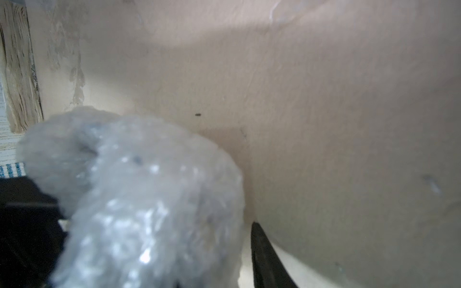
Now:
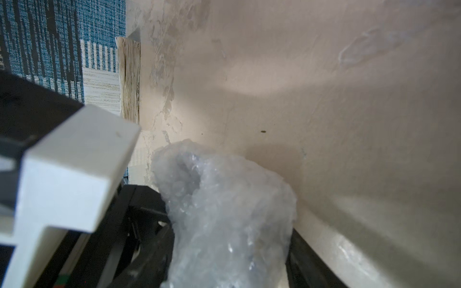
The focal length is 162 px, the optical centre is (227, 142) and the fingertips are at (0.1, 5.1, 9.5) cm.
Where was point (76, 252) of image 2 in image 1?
out of view
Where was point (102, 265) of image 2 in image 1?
out of view
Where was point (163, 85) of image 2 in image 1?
[68, 65]
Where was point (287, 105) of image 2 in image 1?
[220, 79]
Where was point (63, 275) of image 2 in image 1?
out of view
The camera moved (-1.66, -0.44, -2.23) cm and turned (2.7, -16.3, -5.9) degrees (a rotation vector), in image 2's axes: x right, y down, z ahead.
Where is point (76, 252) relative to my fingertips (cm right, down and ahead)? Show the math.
Same point in image 1: out of view, so can't triangulate
Depth by eye ≈ 8.8 cm
Right of the camera ≈ -8.2 cm
Down from the camera ≈ 5.6 cm
From the fingertips = (right, down, depth) − fingertips = (-8.2, 5.6, 8.8) − (0.1, 5.1, 9.5) = (-8.3, 0.5, -0.7) cm
Between the fingers? no
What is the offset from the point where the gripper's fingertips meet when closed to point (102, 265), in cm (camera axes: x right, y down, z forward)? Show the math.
Same point in image 1: out of view, so can't triangulate
Depth by eye ≈ 8.6 cm
Right of the camera ≈ -6.6 cm
Down from the camera ≈ 6.1 cm
From the fingertips = (right, down, depth) − fingertips = (-6.6, 6.1, 8.6) − (0.1, 5.1, 9.5) = (-6.7, 1.0, -0.9) cm
Between the fingers? no
